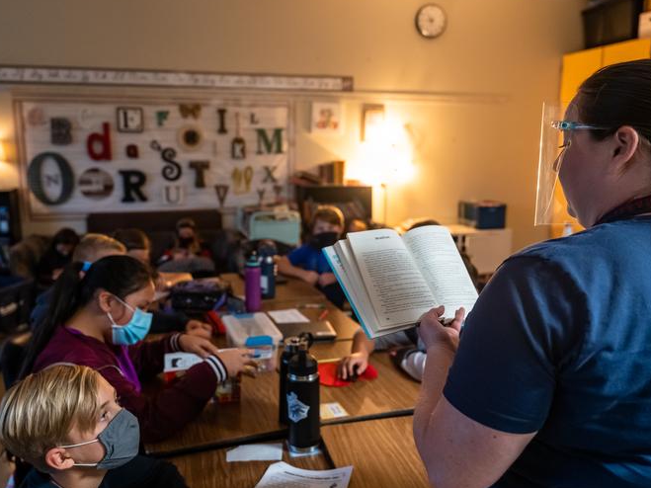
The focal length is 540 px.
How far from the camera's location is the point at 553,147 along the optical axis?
3.32 ft

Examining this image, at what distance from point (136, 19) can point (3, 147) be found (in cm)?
168

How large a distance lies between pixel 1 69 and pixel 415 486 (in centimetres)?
516

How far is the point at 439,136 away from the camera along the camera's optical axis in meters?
5.86

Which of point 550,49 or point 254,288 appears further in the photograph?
point 550,49

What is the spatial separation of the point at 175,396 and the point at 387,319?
2.26 ft

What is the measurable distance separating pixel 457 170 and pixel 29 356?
5129 mm

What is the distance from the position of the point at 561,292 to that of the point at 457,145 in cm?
553

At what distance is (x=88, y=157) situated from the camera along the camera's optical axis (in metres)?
5.06

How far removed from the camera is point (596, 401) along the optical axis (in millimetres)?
675

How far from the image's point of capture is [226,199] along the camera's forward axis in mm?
5418

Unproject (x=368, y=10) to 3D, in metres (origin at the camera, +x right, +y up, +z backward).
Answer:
(0.44, 2.39, -5.46)

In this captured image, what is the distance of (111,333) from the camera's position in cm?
165

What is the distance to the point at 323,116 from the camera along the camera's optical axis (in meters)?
5.49

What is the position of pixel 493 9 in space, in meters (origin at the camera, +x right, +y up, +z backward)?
(1.82, 2.54, -5.78)

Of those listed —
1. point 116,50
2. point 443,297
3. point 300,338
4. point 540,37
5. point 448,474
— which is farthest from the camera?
point 540,37

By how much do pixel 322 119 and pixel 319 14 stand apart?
1.03 meters

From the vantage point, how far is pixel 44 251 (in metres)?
4.69

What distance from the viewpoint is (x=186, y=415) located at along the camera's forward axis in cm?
144

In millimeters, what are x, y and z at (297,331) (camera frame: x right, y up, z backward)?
(-112, -355, -2191)

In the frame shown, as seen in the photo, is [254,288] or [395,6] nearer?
[254,288]

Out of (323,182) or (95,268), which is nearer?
(95,268)

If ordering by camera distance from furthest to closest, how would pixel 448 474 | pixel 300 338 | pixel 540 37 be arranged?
pixel 540 37 > pixel 300 338 > pixel 448 474
